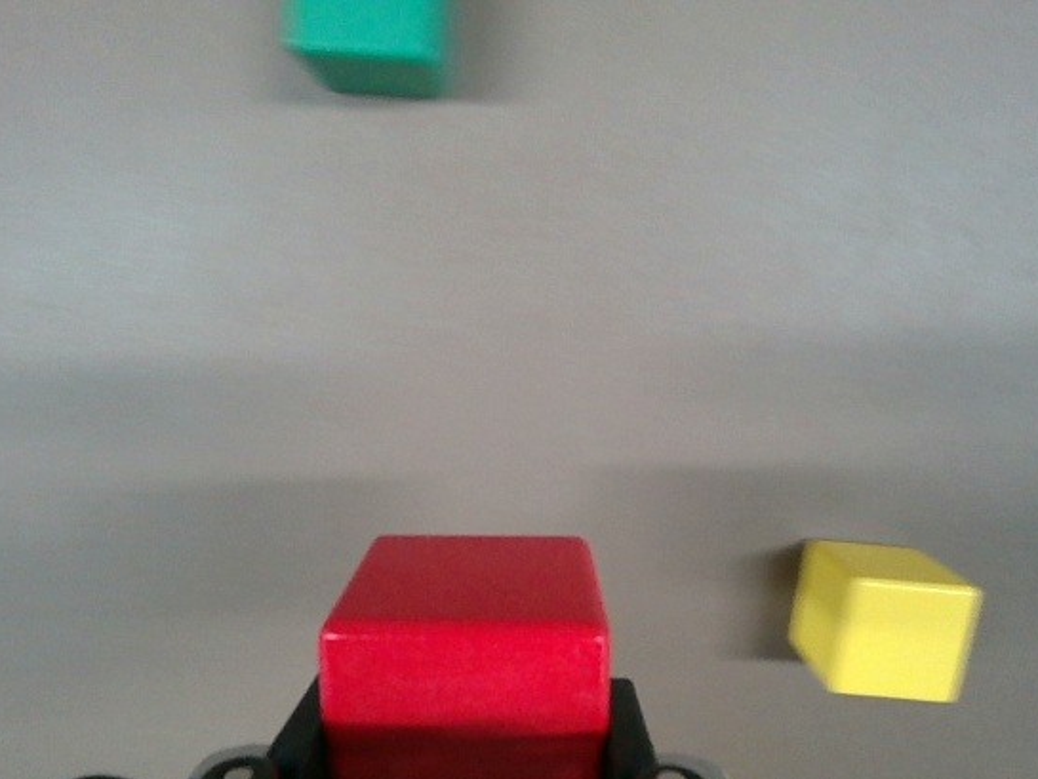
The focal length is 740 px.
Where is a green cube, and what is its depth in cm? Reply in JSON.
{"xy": [368, 44], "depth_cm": 24.9}
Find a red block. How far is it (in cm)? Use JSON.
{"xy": [463, 658], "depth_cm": 12.8}
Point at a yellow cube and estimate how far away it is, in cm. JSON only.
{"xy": [882, 621], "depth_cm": 29.2}
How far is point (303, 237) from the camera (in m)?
0.311
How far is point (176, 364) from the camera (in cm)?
32.5
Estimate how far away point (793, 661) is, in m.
0.347
